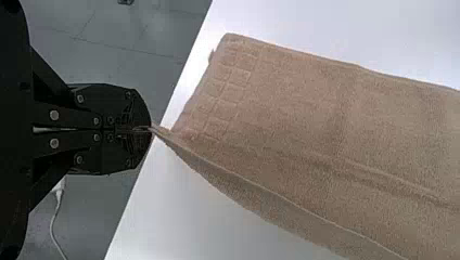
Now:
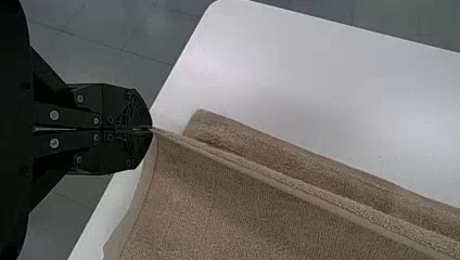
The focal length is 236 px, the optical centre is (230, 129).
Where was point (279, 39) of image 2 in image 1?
out of view
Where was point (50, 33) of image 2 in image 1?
[65, 40]
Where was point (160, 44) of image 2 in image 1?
[165, 42]
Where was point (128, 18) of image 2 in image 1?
[134, 22]
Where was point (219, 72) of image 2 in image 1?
[238, 17]
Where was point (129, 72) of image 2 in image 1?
[140, 68]
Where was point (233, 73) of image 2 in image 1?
[248, 17]
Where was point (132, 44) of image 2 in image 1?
[141, 44]
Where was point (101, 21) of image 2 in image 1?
[110, 26]
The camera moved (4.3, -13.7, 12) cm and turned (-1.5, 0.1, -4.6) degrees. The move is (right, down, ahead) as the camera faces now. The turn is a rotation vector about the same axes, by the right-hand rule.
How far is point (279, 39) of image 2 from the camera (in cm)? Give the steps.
Same point in image 1: out of view, so can't triangulate
Estimated depth ≈ 31.3 cm
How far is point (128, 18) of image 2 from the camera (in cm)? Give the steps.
Same point in image 1: (134, 22)
Lens distortion: small
Corrected for the turn = (134, 22) rotated by (1.5, -0.1, 4.6) degrees = (142, 7)
Disparity in x = 142 - 128 = 14 px
Pixels from centre = 142 - 230 = -88 px
Depth = (focal length · move right - pixels from centre · move ahead) / disparity = (236 · 4.3 - (-88) · 12) / 14 = (1014.8 - (-1056)) / 14 = 2070.8 / 14 = 147.9 cm
